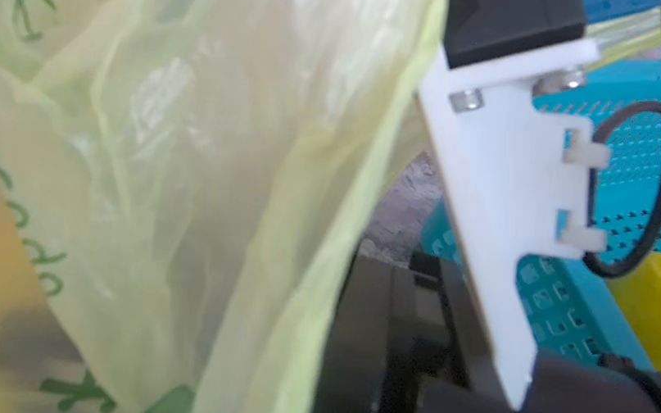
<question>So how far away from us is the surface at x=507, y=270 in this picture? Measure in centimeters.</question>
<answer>~10.6 centimeters.</answer>
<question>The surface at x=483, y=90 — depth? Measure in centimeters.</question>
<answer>~11.0 centimeters.</answer>
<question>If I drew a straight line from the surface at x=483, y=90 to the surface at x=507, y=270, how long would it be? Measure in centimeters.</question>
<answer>~3.0 centimeters.</answer>
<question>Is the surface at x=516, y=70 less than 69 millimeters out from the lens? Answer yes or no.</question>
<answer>No.</answer>
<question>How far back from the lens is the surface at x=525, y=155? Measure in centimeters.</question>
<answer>~11.2 centimeters.</answer>
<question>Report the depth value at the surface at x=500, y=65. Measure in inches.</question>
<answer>~4.2 inches.</answer>
